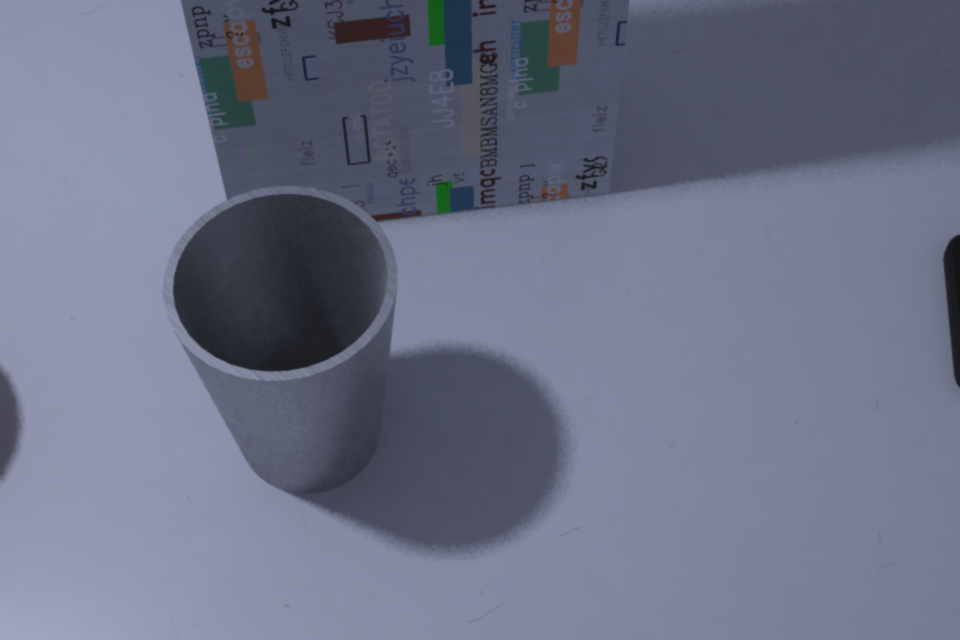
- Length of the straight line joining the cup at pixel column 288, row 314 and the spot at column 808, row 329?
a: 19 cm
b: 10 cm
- a
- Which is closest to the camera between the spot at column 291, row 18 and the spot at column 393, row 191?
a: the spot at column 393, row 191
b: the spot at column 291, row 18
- b
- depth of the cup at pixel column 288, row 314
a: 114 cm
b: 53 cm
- b
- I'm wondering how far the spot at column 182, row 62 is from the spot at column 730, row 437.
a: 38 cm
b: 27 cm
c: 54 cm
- b
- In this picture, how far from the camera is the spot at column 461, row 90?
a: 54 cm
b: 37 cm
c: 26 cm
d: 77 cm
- a
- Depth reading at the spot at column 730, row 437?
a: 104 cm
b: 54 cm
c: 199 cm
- b
